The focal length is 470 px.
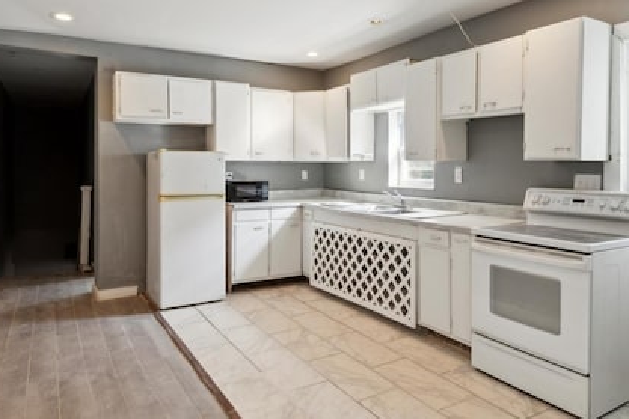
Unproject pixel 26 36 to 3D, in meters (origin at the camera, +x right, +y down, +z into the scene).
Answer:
(-2.54, -1.54, 4.25)

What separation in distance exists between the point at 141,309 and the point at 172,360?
4.30ft

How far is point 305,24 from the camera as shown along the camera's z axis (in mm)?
3934

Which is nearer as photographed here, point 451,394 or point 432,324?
point 451,394

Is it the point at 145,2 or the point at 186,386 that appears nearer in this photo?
the point at 186,386

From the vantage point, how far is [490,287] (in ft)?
9.14

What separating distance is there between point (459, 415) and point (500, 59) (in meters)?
2.25

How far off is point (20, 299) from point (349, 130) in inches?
141

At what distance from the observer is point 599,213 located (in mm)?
2674

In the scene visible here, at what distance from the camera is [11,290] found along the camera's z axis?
5043 mm

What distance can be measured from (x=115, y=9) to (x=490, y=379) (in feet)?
12.2

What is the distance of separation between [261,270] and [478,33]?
298 cm

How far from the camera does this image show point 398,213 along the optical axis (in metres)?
4.02

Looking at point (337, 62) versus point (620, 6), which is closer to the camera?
point (620, 6)

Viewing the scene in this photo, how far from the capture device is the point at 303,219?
5021mm

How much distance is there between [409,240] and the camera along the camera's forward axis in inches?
139

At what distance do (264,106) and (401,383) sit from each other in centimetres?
331

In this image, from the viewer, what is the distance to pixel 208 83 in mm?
4763

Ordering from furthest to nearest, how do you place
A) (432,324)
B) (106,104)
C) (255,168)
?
(255,168) → (106,104) → (432,324)

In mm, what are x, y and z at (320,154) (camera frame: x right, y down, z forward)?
(76, -624, 5254)

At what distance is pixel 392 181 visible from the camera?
15.7 ft

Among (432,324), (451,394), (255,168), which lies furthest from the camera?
(255,168)

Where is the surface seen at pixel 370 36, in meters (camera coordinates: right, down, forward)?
(0.52, -1.61, 4.28)
